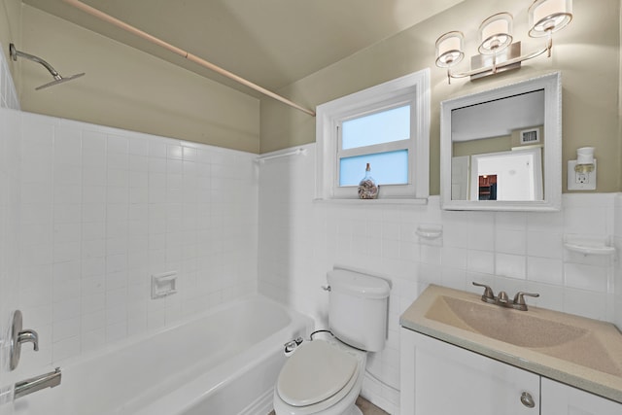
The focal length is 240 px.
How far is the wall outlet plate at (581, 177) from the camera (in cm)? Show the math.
Edges: (575, 160), (575, 191)
True size ≈ 12.9 cm
Size in pixels = 191 - 160 = 31 px
Depth = focal length × true size / size in pixels = 240 × 12.9 / 31 = 99.9 cm
